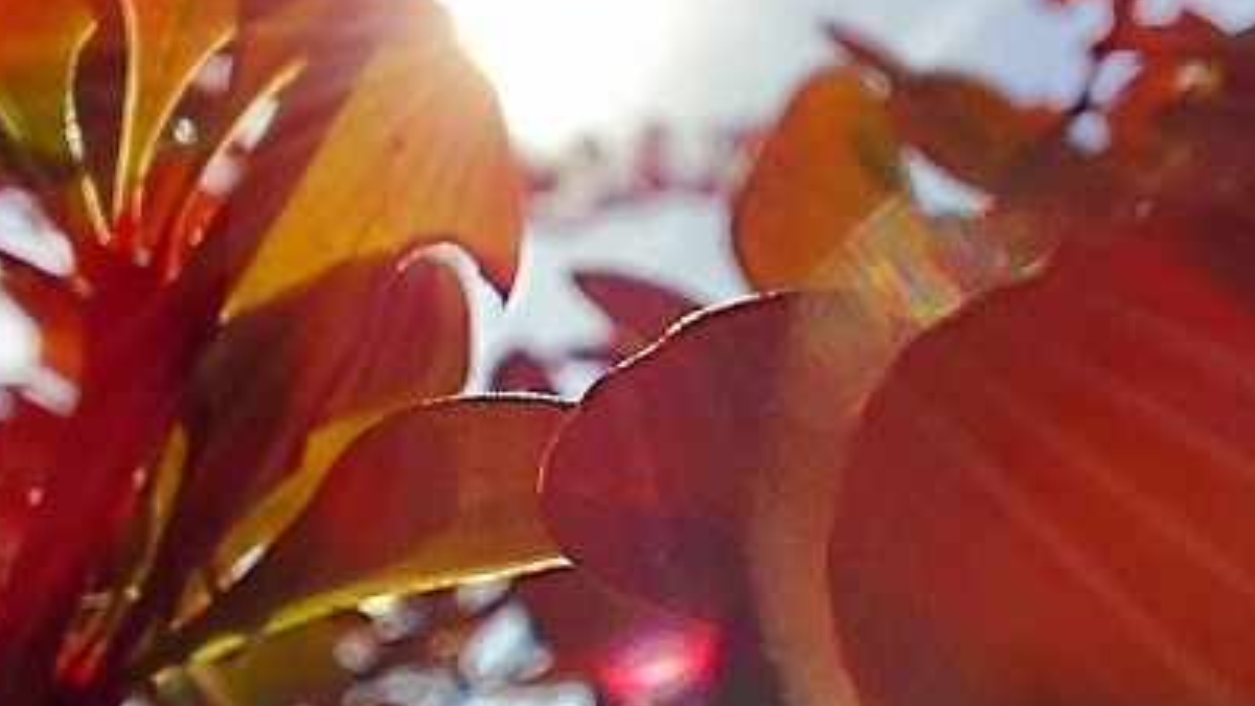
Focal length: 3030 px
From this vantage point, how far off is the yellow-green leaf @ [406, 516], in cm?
It's about 13.7 cm away.
